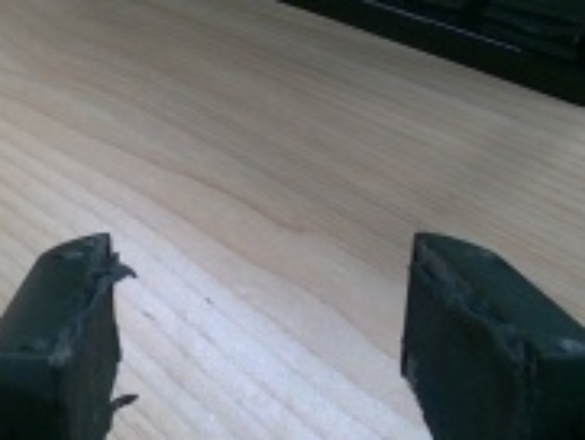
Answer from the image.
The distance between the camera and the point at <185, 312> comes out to 19 centimeters.
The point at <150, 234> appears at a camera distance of 21 centimeters.
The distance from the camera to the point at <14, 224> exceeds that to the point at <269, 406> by 4 centimeters.
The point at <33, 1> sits 28 centimeters from the camera.
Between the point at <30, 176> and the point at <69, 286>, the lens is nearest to the point at <69, 286>.
